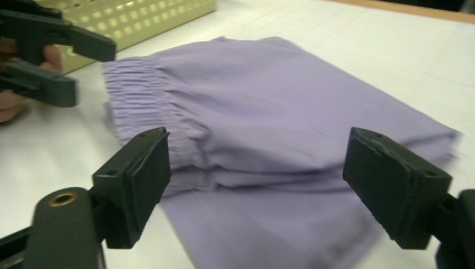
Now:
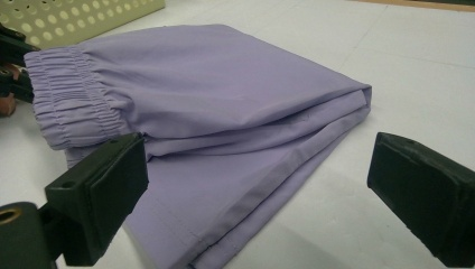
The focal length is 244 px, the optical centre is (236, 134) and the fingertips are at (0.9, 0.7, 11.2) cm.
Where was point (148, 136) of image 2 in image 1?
[220, 167]
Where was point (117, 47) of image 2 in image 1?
[187, 64]
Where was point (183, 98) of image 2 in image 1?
[252, 128]
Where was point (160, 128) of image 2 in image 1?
[233, 160]
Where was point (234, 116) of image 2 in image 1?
[310, 155]
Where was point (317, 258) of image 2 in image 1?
out of view
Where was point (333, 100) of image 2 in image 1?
[416, 144]
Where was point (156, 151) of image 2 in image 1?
[225, 182]
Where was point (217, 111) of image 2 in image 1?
[290, 147]
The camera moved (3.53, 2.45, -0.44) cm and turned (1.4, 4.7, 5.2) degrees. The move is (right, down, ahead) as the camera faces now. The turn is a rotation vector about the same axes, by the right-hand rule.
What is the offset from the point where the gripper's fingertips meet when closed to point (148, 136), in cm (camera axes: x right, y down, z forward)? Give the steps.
Match in image 1: (220, 167)
Lens distortion: small
With the camera's turn undone = (220, 167) rotated by (-1.4, -4.7, -5.2) degrees = (203, 176)
Shift in x = 203 − 148 = 55 px
Pixels from centre = 203 − 236 = -33 px
Depth = (focal length × move right − pixels from centre × move ahead) ÷ shift = (244 × 3.53 − (-33) × (-0.44)) ÷ 55 = (861.32 − 14.52) ÷ 55 = 846.8 ÷ 55 = 15.4 cm
Right of the camera = (x − centre x) × depth ÷ focal length = (148 − 236) × 15.4 ÷ 244 = -5.6 cm
Down from the camera = (y − centre y) × depth ÷ focal length = (136 − 134) × 15.4 ÷ 244 = 0.1 cm
From the fingertips = (right, down, depth) − fingertips = (-5.6, 0.1, 15.4) − (0.9, 0.7, 11.2) = (-6.5, -0.6, 4.2) cm
Between the fingers? no
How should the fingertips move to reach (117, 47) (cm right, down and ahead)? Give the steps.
Match in image 1: (187, 64)
Lens distortion: small
With the camera's turn undone = (187, 64) rotated by (-1.4, -4.7, -5.2) degrees = (160, 75)
Shift in x = 160 − 117 = 43 px
Pixels from centre = 160 − 236 = -76 px
Depth = (focal length × move right − pixels from centre × move ahead) ÷ shift = (244 × 3.53 − (-76) × (-0.44)) ÷ 43 = (861.32 − 33.44) ÷ 43 = 827.88 ÷ 43 = 19.3 cm
Right of the camera ≈ -9.6 cm
Down from the camera ≈ -6.9 cm
From the fingertips = (right, down, depth) − fingertips = (-9.6, -6.9, 19.3) − (0.9, 0.7, 11.2) = (-10.5, -7.6, 8.1) cm
Between the fingers? no
